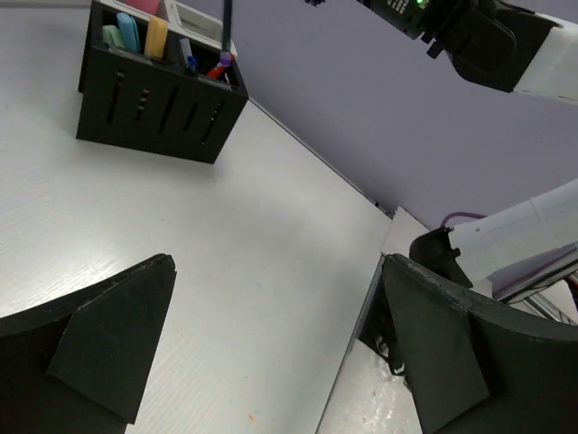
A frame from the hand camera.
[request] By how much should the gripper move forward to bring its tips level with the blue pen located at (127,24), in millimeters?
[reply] 364 mm
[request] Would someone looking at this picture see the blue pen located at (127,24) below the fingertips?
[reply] no
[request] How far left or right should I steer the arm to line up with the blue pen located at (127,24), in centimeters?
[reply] left 18.8 cm
